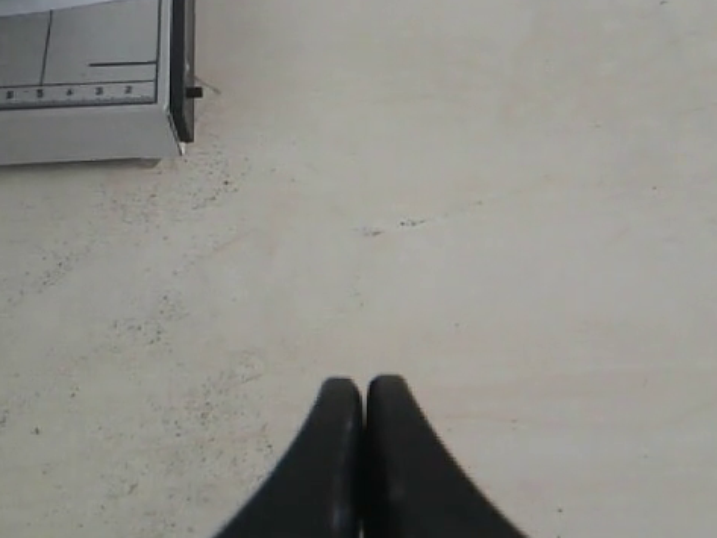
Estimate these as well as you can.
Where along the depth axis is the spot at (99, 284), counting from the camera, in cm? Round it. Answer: about 28 cm
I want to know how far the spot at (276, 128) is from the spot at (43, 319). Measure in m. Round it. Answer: about 0.11 m
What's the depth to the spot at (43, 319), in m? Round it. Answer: about 0.27 m
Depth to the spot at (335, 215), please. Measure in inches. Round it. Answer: about 11 in
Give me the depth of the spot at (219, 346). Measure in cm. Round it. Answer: about 27 cm
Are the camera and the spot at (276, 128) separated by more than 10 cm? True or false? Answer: true
